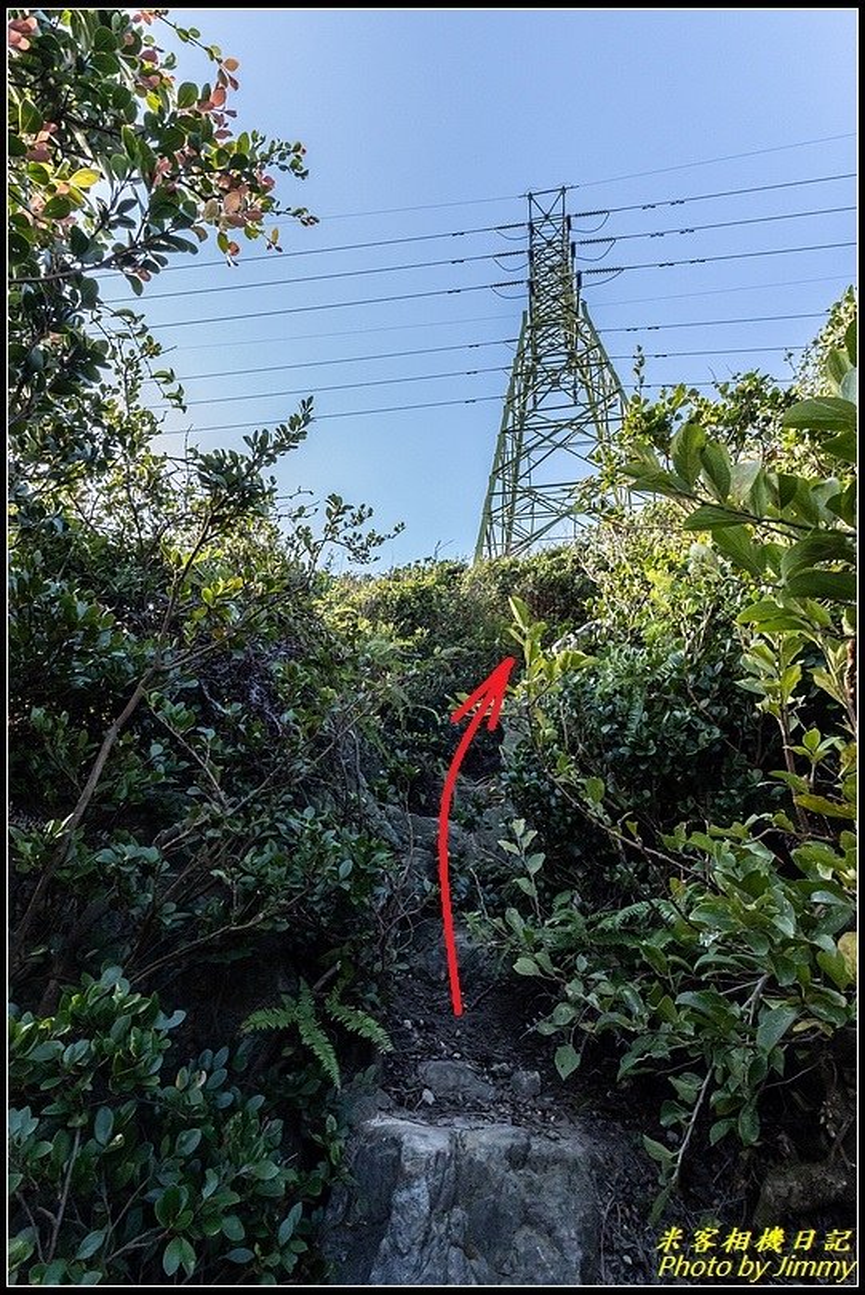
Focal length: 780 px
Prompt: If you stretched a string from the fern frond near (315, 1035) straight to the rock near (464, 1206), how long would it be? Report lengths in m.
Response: 0.47 m.

